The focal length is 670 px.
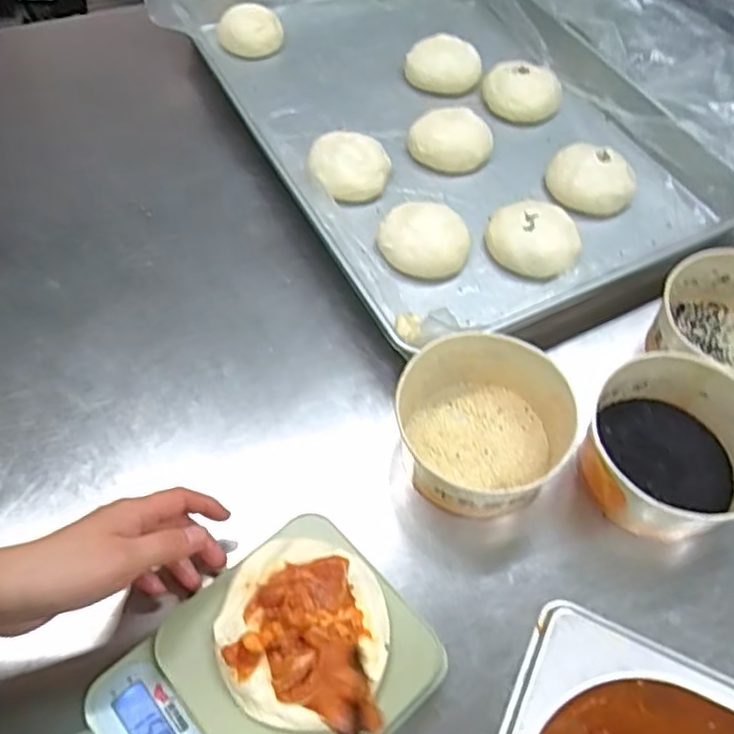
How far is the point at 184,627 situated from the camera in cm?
43.1

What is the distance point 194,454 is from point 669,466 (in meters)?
0.375

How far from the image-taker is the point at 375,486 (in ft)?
1.736

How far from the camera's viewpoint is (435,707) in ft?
1.454

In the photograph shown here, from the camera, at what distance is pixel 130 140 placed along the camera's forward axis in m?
0.775

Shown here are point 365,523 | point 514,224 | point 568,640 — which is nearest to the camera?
point 568,640

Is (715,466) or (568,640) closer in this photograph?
(568,640)

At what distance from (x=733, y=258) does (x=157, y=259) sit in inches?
20.69

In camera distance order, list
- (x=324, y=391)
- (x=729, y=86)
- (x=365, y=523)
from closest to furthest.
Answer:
(x=365, y=523) → (x=324, y=391) → (x=729, y=86)

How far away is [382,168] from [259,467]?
338 mm

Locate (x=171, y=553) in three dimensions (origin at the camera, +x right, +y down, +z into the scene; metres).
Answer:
(-0.116, 0.111, 0.399)

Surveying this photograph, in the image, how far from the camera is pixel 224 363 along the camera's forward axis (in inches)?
22.99

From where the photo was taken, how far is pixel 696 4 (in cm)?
82.8

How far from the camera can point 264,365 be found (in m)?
0.585

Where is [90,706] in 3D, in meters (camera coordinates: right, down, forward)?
(-0.171, 0.210, 0.415)

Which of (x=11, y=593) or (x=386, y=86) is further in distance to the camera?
(x=386, y=86)

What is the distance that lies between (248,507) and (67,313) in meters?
0.257

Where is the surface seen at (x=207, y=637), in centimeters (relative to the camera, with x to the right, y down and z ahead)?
(-10.1, 17.1, 42.4)

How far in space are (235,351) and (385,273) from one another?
6.22 inches

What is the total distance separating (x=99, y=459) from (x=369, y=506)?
21.6cm

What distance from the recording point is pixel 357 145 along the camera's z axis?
2.248ft

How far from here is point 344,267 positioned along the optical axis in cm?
62.6

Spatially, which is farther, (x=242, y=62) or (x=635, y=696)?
(x=242, y=62)
